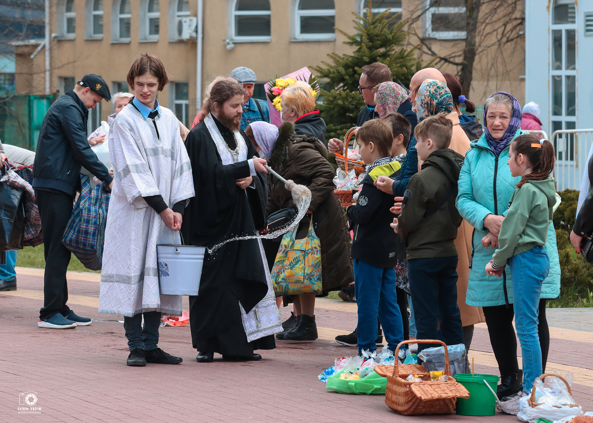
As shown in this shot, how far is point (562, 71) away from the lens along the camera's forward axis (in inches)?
1248

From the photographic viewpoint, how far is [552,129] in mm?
32031

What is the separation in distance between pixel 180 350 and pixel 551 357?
123 inches

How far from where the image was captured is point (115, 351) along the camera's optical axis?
12.5m

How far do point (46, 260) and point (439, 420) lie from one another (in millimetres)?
6514

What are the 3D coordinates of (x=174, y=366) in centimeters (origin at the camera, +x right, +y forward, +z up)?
(-92, 1136, -117)

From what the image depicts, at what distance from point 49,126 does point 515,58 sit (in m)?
32.5

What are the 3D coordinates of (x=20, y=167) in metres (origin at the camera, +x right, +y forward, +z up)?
(-3.14, 17.19, 0.50)

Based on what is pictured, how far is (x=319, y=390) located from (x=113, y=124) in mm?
2588

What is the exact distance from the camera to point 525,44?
33.2 m

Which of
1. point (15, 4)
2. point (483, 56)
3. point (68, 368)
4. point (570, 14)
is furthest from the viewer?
point (15, 4)

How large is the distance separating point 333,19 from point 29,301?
35083 millimetres

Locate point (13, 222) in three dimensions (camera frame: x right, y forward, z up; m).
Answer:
(-2.97, 15.90, -0.12)

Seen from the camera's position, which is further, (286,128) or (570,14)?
(570,14)

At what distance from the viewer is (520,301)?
9.04 metres

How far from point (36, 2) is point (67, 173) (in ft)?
156

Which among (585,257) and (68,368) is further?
(68,368)

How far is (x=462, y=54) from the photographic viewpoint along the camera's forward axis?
1752 inches

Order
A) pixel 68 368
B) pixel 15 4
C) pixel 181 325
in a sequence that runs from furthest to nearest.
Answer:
pixel 15 4, pixel 181 325, pixel 68 368

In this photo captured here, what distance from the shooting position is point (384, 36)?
23.2m

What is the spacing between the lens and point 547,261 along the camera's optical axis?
30.0ft

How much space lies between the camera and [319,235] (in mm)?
13445
